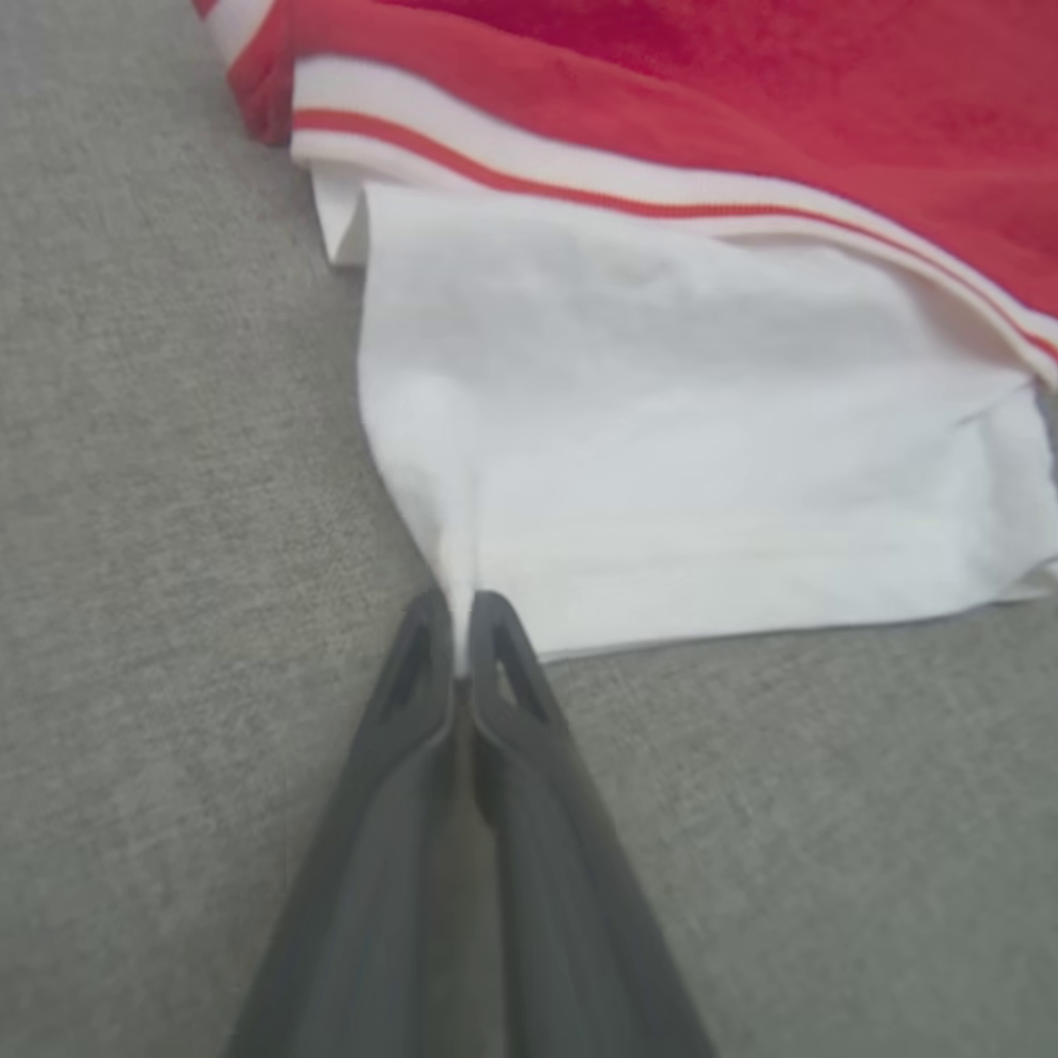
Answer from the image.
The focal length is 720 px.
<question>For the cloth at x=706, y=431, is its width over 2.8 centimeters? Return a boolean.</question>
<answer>True</answer>
